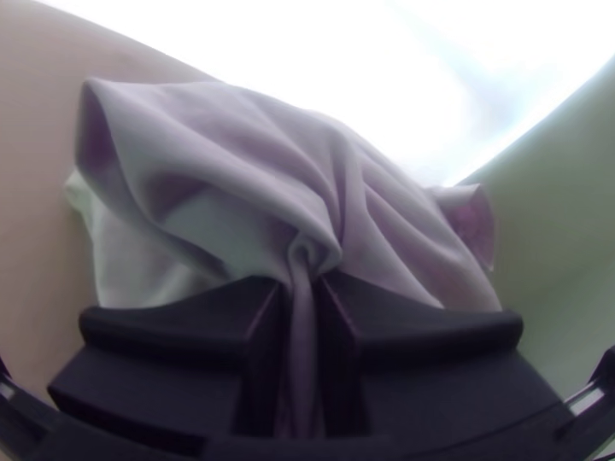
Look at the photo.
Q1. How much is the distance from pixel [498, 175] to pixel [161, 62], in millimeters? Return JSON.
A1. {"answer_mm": 619}

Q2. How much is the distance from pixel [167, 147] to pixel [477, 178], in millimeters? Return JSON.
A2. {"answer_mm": 635}

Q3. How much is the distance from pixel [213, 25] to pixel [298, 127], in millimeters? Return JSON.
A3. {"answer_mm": 471}

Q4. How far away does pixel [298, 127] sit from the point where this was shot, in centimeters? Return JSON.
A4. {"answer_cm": 10.3}

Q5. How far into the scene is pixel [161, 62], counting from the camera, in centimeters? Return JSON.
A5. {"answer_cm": 24.3}

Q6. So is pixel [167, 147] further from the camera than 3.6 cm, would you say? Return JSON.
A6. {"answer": true}

